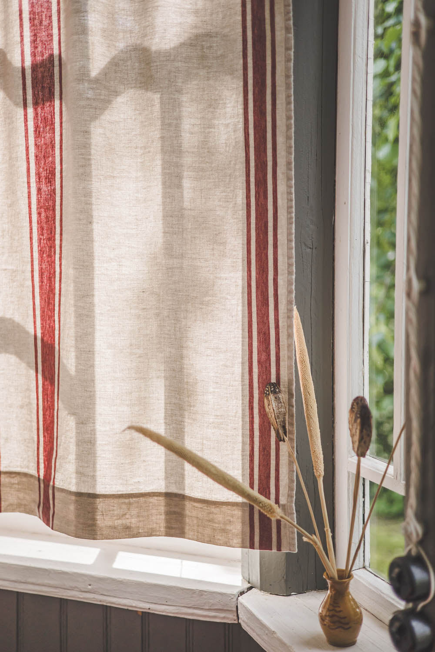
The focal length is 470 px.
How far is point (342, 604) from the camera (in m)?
0.773
